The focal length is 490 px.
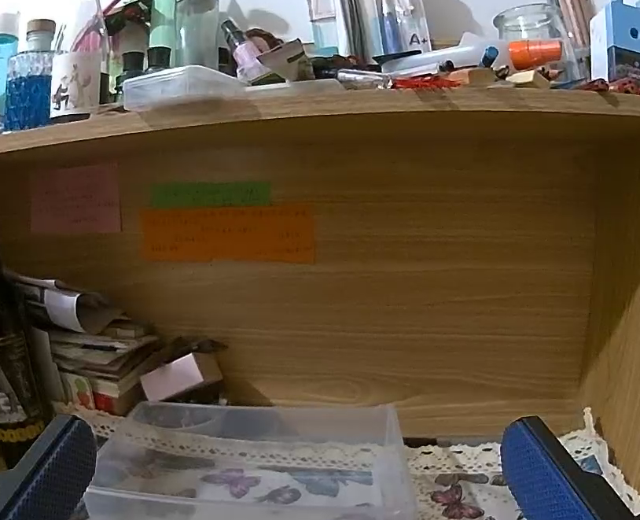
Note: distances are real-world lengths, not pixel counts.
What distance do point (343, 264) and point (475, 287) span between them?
0.481ft

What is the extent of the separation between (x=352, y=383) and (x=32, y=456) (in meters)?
0.487

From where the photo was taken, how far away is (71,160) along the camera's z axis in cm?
51.2

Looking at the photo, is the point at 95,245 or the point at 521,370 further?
the point at 95,245

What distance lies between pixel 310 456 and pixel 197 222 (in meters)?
0.287

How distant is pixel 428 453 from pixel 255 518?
0.234 metres

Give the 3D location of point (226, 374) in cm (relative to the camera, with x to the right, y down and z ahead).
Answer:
(-11.3, 13.8, 56.5)

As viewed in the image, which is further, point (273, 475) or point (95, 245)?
point (95, 245)

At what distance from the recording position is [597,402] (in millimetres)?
439

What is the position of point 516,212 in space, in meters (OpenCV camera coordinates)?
(0.211, -0.052, 0.489)

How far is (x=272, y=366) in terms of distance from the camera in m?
0.556

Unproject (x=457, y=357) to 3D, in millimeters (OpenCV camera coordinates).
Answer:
(156, 108, 524)

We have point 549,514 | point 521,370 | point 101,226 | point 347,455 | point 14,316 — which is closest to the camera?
point 549,514

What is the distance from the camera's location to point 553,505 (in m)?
0.080

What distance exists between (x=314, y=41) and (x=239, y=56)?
0.088 m

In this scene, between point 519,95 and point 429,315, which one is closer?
point 519,95

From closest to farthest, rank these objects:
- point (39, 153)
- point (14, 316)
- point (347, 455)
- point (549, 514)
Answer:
point (549, 514) < point (39, 153) < point (14, 316) < point (347, 455)

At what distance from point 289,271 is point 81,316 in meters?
0.249

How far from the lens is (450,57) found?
0.311 m

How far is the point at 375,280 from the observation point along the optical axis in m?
0.525

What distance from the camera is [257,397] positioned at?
0.565m

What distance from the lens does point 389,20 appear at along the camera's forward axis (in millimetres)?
442

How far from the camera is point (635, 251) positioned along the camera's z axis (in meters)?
0.377
